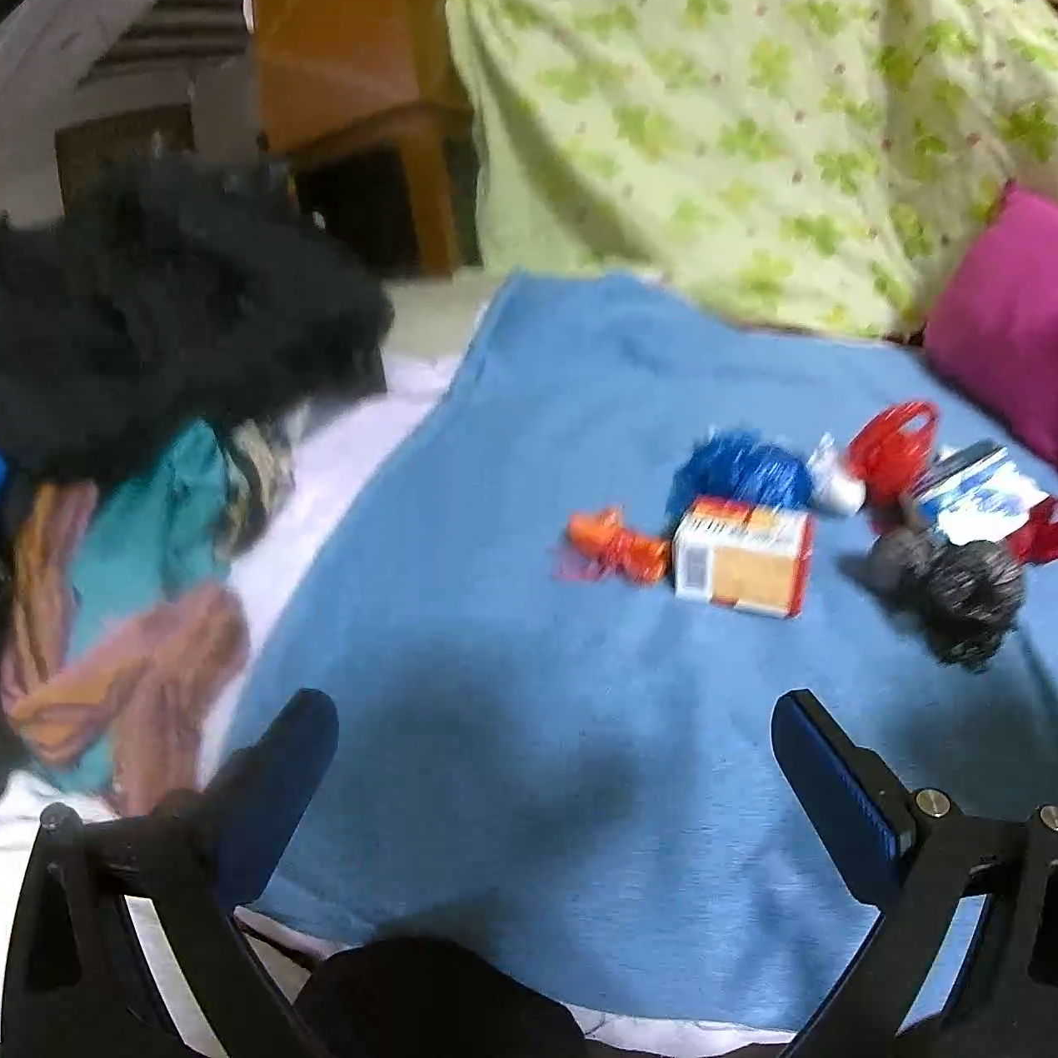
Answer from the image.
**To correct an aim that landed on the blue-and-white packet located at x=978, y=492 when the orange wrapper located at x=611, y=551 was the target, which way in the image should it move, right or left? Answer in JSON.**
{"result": "left"}

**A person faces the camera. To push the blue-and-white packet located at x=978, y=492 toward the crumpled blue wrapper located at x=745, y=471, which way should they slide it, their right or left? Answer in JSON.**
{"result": "right"}

